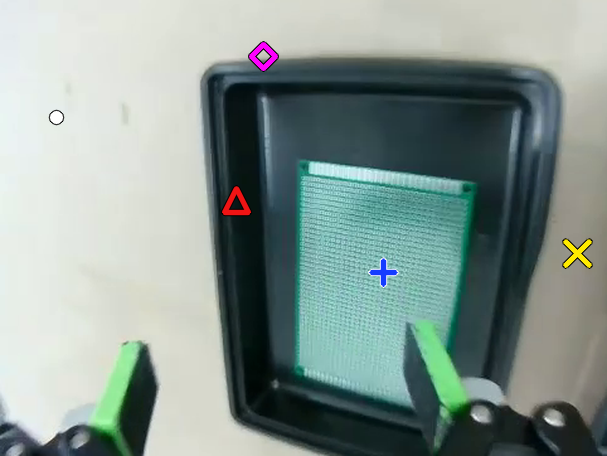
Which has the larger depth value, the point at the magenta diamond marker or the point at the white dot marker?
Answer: The farther one is the point at the white dot marker.
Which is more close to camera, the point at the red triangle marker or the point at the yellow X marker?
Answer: The point at the yellow X marker, it seems.
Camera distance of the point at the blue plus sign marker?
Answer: 205mm from the camera.
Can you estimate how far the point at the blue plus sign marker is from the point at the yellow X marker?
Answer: They're about 87mm apart.
